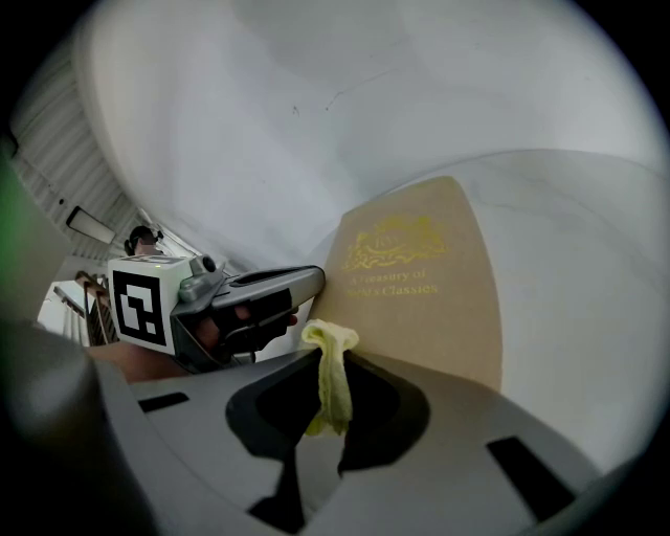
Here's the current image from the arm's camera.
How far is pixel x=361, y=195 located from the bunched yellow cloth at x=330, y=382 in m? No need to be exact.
Approximately 0.39 m.
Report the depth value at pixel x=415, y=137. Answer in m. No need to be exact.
Approximately 0.21 m.
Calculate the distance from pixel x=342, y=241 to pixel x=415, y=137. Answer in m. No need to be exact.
Approximately 0.23 m.
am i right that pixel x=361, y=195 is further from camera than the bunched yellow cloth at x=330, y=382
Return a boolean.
True
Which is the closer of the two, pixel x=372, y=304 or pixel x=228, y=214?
Pixel x=372, y=304.
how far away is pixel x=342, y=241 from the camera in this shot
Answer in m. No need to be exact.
Approximately 0.19 m.
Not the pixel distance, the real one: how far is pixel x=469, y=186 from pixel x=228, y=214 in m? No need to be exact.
Approximately 0.91 m.
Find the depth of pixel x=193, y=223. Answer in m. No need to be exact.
Approximately 1.02 m.
